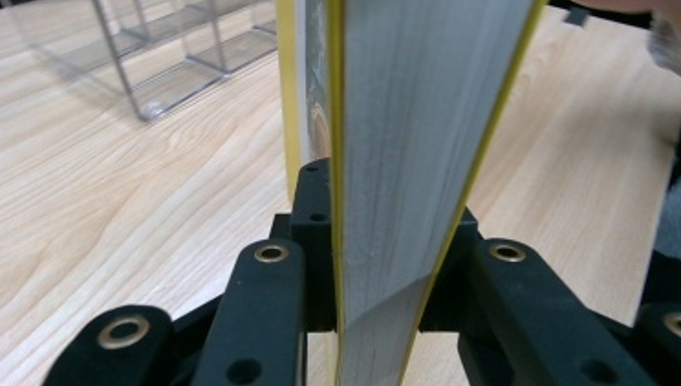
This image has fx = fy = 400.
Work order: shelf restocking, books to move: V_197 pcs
What's the depth of pixel [486, 180] in this frame?
249 mm from the camera.
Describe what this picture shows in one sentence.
A black gripper has a thick book with yellow edges upright between its jaws, above a light wood-grain table with a clear plastic organizer on it.
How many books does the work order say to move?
V_197 pcs
What distance is there between the book near [410, 149] and pixel [592, 101]?
About 336 mm.
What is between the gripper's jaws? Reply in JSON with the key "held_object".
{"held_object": "book"}
quick q: pixel [86, 171] under 370 mm from the cam? True or false?
True
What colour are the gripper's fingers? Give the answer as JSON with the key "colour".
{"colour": "black"}
Camera-to-book near [410, 149] range?
Its depth is about 57 mm.
